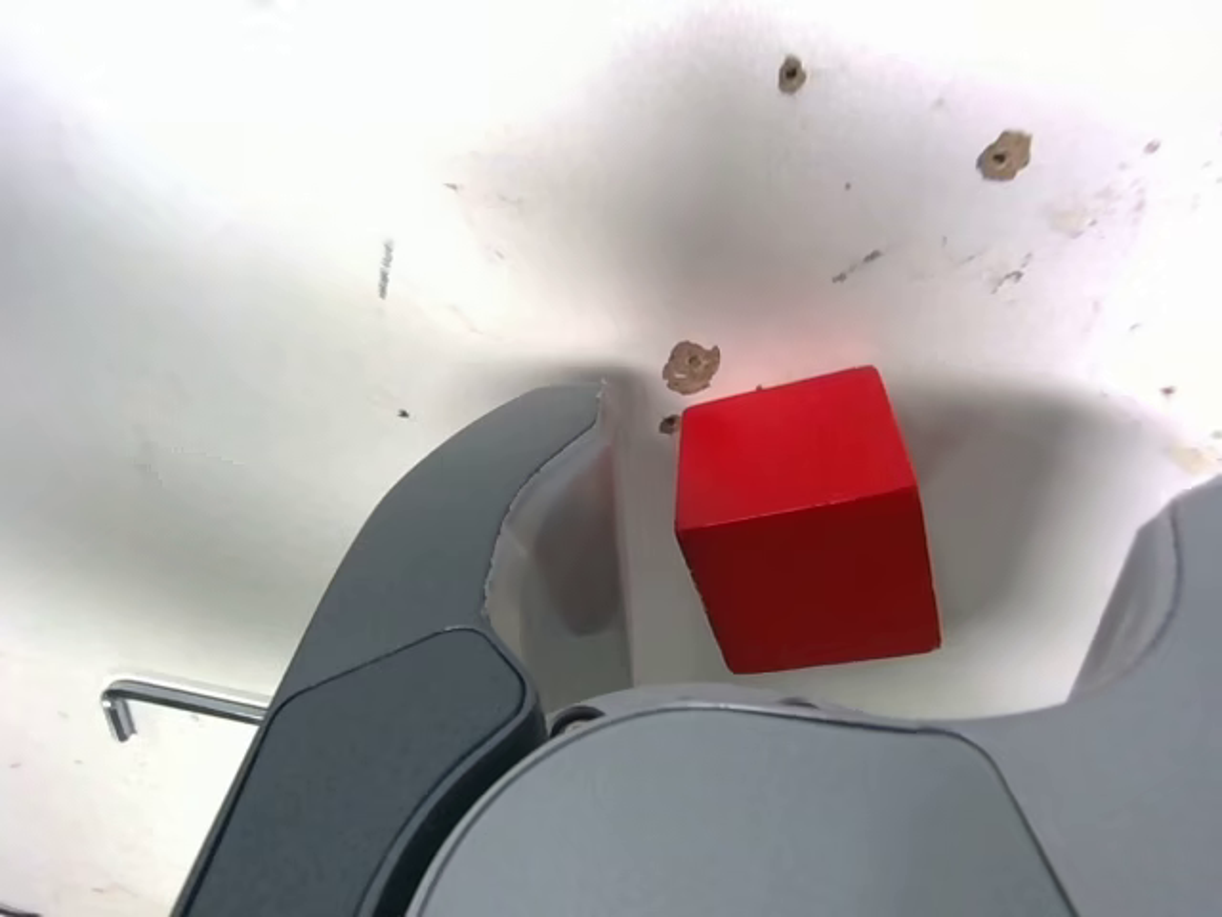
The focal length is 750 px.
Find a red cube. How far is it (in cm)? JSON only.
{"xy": [799, 524], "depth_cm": 12.2}
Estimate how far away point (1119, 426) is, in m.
0.150
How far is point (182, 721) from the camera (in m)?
0.251
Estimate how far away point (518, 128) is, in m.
0.130
